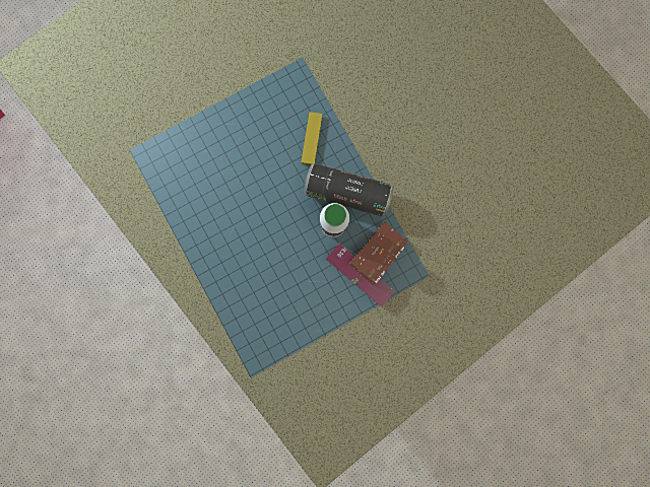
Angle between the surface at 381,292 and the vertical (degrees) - 90°
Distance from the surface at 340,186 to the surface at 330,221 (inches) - 3 in
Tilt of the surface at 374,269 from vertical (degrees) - 76°
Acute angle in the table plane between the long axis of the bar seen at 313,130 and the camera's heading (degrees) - 10°
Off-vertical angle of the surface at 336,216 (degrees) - 90°
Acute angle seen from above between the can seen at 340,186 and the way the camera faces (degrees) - 73°
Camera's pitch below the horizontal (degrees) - 86°
